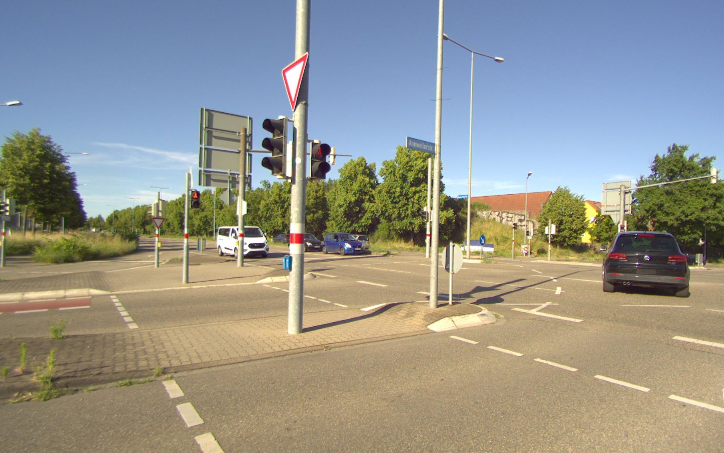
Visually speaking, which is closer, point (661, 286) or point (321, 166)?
point (321, 166)

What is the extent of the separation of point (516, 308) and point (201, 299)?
698 cm

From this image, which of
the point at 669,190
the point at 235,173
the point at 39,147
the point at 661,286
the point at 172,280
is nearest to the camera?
the point at 661,286

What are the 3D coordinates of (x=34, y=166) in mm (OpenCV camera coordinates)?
(-22730, -3992, 27342)

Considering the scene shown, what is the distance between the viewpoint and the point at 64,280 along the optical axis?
11147mm

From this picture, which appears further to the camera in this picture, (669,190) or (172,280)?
(669,190)

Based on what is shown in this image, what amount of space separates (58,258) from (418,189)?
33.6 m

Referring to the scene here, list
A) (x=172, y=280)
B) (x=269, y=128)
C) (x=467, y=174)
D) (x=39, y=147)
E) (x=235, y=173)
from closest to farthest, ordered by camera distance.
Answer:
(x=269, y=128), (x=172, y=280), (x=235, y=173), (x=467, y=174), (x=39, y=147)

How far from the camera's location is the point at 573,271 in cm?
1538

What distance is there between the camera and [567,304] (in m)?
8.77

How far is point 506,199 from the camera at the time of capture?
250ft

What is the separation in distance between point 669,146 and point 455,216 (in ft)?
89.8

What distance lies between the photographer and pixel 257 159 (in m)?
5.85

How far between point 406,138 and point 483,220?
45.5m

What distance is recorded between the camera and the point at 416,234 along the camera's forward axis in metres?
50.9

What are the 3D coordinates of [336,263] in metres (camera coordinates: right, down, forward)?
(-1.21, 1.69, 18.76)

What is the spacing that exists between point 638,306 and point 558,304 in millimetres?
1687

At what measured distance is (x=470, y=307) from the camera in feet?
24.5

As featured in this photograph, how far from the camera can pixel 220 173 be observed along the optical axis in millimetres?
18167

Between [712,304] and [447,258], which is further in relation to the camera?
[712,304]

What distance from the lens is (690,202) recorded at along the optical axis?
148 ft

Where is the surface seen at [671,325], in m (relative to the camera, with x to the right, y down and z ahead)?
(5.35, 1.64, 6.78)

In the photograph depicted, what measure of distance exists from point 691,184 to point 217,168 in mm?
52605
